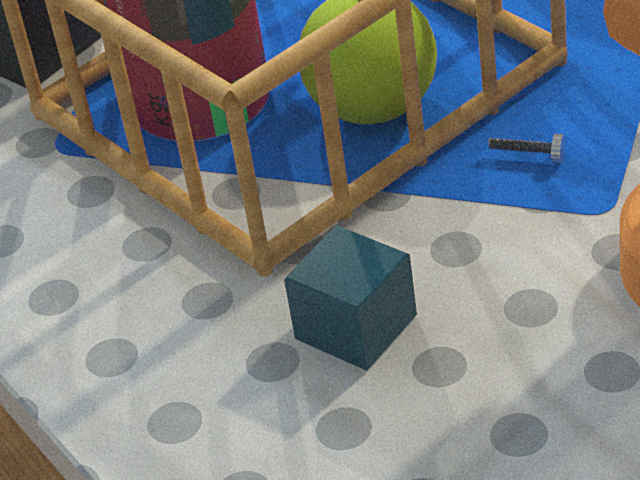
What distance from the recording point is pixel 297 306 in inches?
32.25

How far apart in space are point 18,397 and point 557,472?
0.244 meters

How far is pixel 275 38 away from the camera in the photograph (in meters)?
1.006

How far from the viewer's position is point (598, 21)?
983 mm

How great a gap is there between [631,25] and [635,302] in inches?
5.64

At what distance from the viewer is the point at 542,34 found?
959 mm

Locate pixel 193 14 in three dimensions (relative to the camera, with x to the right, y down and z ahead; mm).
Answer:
(-61, -108, 891)

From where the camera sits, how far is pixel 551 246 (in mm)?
863

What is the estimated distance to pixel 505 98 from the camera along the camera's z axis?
933 millimetres

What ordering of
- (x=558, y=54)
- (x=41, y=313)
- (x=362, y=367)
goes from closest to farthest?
1. (x=362, y=367)
2. (x=41, y=313)
3. (x=558, y=54)

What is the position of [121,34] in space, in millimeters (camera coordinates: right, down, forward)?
(-90, -93, 842)

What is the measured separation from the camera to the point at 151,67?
0.915m

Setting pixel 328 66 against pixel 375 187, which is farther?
pixel 375 187

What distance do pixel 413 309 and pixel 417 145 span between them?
10.5 centimetres

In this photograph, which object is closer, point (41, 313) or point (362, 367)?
point (362, 367)

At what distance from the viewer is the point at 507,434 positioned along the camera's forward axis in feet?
2.569

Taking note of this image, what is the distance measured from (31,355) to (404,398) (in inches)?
6.92

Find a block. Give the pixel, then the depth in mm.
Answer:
[351, 297], 797 mm
